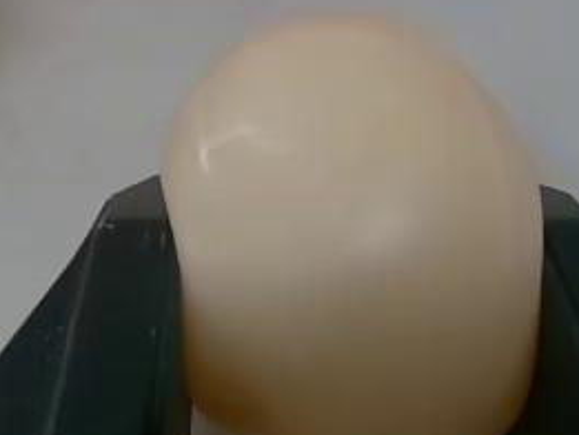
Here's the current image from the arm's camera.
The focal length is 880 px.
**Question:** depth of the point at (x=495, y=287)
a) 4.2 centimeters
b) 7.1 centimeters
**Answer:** b

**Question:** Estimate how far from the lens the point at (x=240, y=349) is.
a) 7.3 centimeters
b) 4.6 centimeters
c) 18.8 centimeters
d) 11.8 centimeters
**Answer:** a

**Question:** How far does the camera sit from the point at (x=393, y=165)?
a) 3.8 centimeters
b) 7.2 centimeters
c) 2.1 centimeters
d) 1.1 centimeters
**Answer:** b

